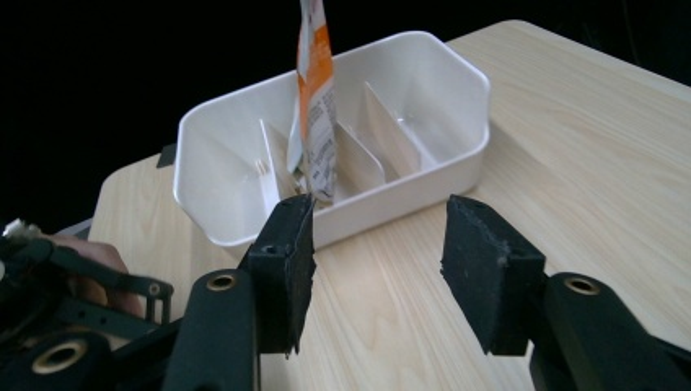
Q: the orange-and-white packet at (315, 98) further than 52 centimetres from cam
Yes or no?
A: no
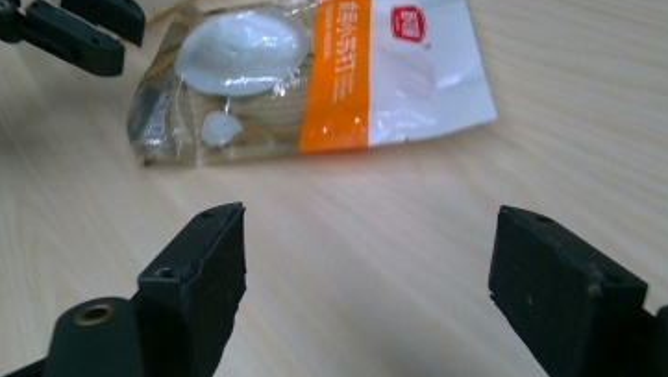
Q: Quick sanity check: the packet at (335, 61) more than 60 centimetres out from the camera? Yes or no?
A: no
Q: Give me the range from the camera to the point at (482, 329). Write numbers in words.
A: fifteen centimetres
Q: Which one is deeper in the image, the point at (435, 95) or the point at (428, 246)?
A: the point at (435, 95)
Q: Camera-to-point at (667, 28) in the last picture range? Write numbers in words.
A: twenty-three centimetres
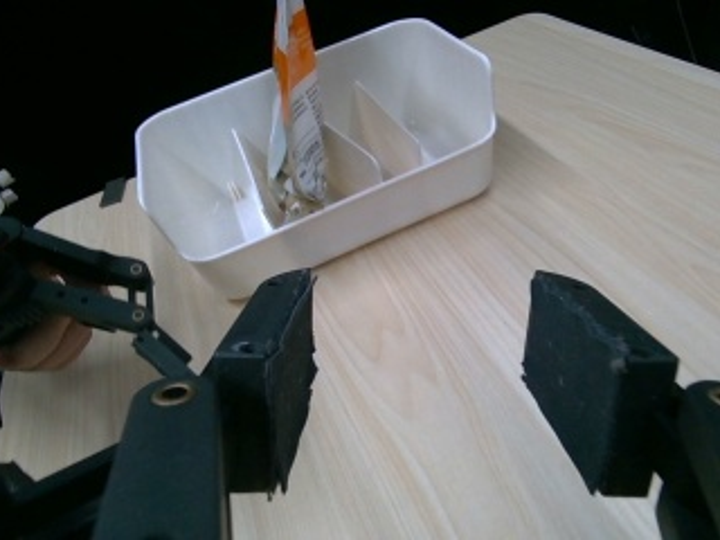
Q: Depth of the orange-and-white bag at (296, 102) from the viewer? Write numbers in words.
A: thirty-two centimetres
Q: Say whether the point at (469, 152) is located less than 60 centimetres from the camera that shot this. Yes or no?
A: yes
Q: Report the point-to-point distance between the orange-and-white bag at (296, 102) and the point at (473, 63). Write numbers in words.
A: twelve centimetres
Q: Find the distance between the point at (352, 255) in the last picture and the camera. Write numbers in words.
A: thirty-five centimetres
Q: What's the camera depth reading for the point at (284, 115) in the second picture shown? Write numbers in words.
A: twenty-two centimetres
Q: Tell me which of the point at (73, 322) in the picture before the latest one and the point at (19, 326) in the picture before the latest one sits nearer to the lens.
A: the point at (73, 322) in the picture before the latest one
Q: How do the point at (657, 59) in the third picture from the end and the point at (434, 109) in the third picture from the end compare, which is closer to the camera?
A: the point at (434, 109) in the third picture from the end
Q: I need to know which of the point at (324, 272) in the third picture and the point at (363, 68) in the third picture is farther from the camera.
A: the point at (363, 68) in the third picture
